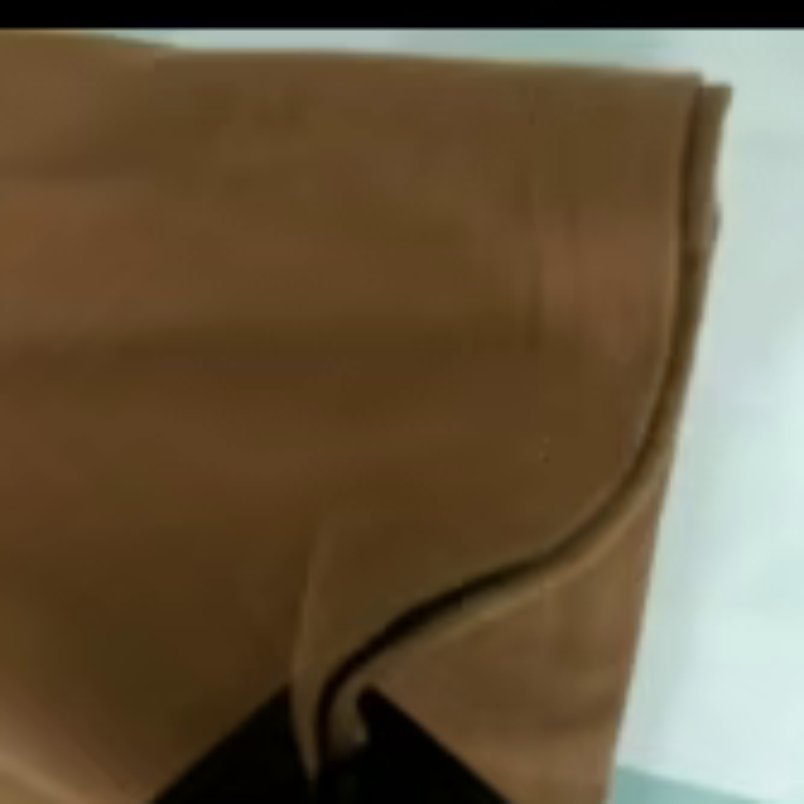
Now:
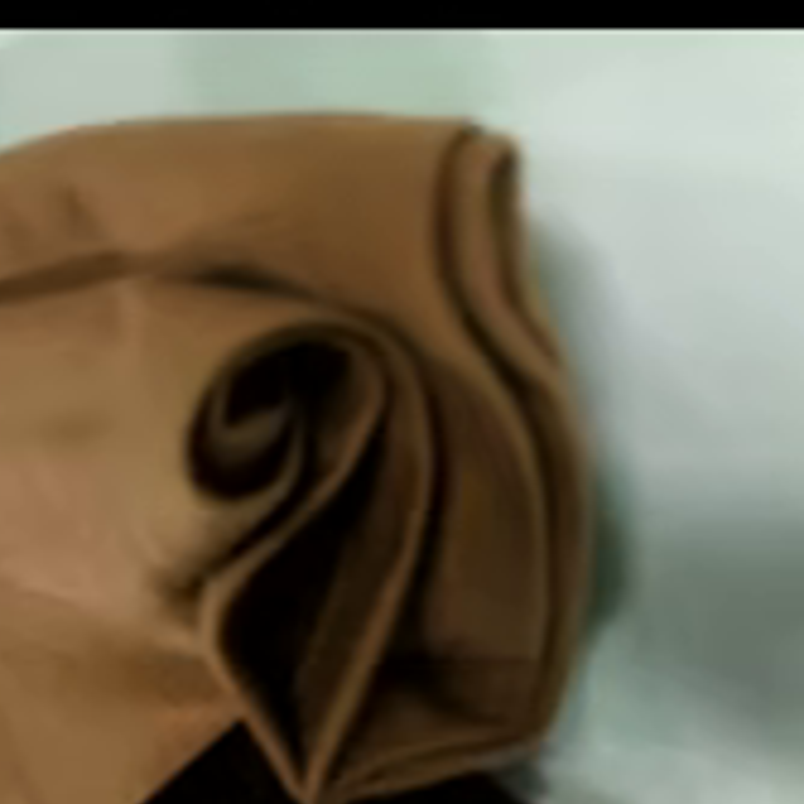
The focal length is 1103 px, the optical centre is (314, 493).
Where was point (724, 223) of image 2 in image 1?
[730, 242]
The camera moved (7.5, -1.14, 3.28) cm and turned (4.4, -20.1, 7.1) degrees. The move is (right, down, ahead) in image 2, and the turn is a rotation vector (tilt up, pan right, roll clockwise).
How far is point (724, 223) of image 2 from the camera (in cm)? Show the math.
In image 1: (730, 242)
Lens distortion: small
Corrected for the turn = (730, 242) rotated by (-4.4, 20.1, -7.1) degrees = (1209, 198)
Parallax in x = 1209 - 724 = 485 px
Pixels from centre = 1209 - 314 = 895 px
Depth = (focal length × move right - pixels from centre × move ahead) / parallax = (1103 × 7.5 - 895 × 3.28) / 485 = (8272.5 - 2935.6) / 485 = 5336.9 / 485 = 11.0 cm
